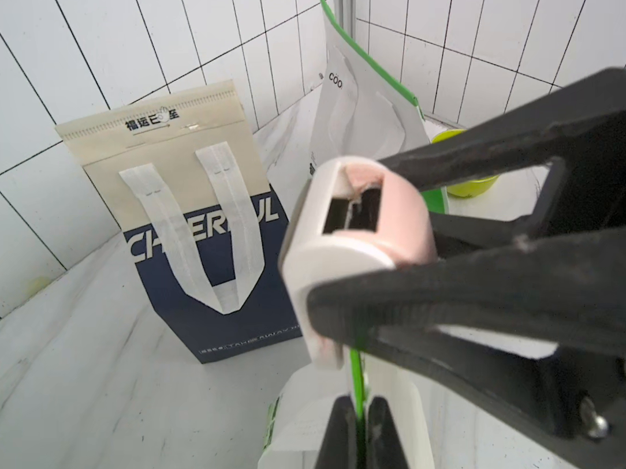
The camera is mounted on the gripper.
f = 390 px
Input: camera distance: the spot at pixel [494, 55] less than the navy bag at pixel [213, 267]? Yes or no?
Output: No.
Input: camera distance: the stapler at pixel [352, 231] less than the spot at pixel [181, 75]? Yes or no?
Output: Yes.
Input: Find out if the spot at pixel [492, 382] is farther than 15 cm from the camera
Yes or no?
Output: No.
